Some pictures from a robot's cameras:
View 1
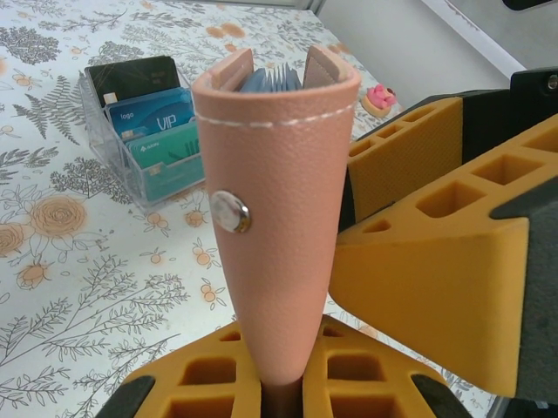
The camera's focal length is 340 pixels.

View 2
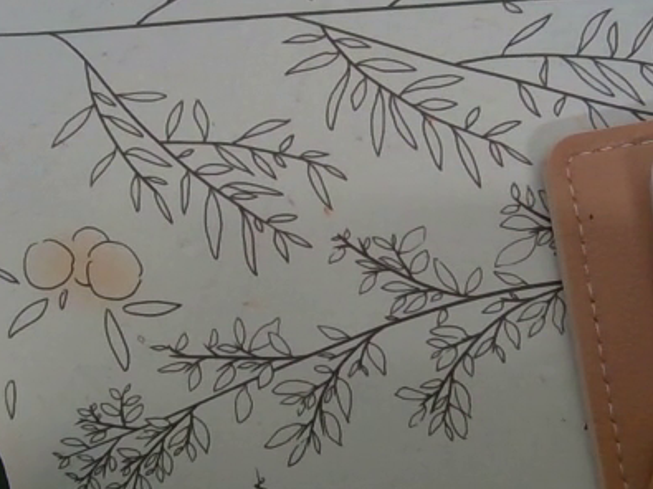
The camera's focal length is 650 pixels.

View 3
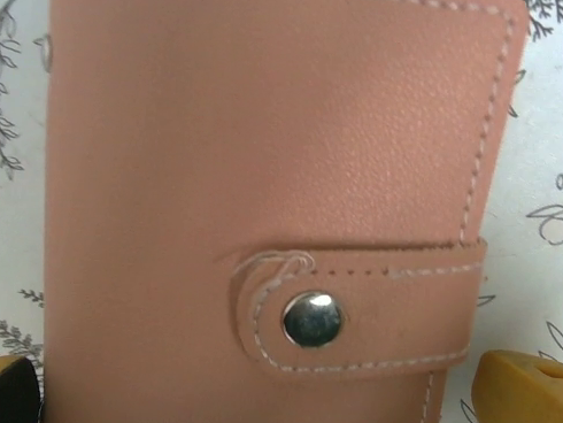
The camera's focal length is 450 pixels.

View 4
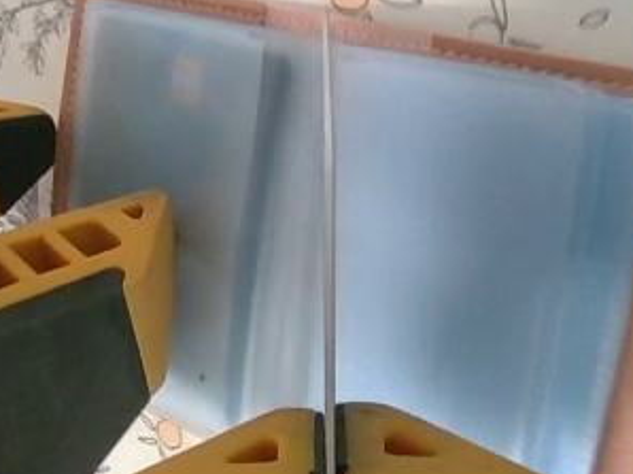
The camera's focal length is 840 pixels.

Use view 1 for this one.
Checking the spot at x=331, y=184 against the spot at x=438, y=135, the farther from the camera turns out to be the spot at x=438, y=135.
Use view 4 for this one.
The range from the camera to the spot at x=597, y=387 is 15.1 centimetres.
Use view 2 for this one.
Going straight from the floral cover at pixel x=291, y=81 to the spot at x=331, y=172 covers 1.6 centimetres.
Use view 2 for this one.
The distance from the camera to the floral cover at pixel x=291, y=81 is 10.2 centimetres.
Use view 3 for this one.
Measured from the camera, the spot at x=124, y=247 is 6.9 centimetres away.
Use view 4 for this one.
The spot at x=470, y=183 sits 15.9 centimetres from the camera.
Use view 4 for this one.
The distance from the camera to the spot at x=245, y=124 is 18.3 centimetres.
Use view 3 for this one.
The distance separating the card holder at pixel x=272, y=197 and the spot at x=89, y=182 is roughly 2.9 centimetres.
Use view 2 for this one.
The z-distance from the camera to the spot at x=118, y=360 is 10.1 centimetres.
